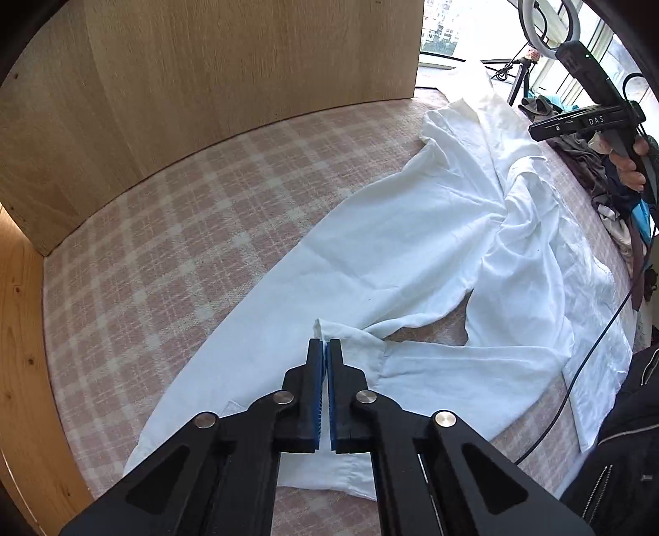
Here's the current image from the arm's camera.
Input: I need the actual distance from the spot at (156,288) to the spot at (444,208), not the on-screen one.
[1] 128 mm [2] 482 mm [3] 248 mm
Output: 3
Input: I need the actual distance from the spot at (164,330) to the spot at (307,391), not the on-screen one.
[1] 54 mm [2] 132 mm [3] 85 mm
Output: 2
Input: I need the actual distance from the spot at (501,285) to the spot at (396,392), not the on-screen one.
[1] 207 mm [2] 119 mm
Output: 2
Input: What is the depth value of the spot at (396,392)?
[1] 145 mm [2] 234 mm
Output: 1
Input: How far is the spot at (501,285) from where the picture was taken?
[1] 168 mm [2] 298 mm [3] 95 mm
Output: 1
